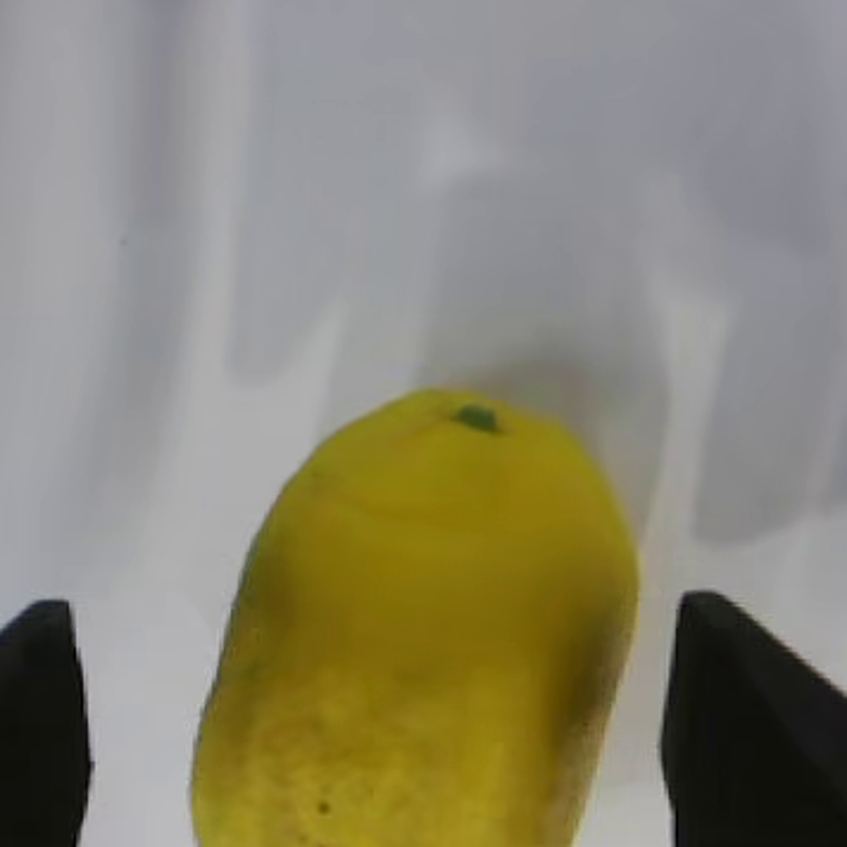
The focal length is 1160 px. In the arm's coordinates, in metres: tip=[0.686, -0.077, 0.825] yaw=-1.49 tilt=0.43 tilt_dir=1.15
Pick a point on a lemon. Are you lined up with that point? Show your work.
Lemon: pixel (417, 686)
Where the gripper would land: (367, 677)
Error right in the image ≈ 0.007 m
Error up in the image ≈ 0.002 m
Image right, in the arm's axes = (cos(yaw), sin(yaw)) = (cos(-1.49), sin(-1.49)) = (0.081, -0.997)
Image up, in the arm's axes = (-sin(yaw), cos(yaw)) = (0.997, 0.081)
Move = error right * image right + error up * image up = 0.007 * (0.081, -0.997) + 0.002 * (0.997, 0.081) = (0.003, -0.007) m
Goal = tip + move = (0.686, -0.077) + (0.003, -0.007) = (0.689, -0.084) m
Distance to move = sqrt(0.003^2 + (-0.007)^2) = 0.008 m
Lined up (within 0.02 m)? 0.008 < 0.02, so yes
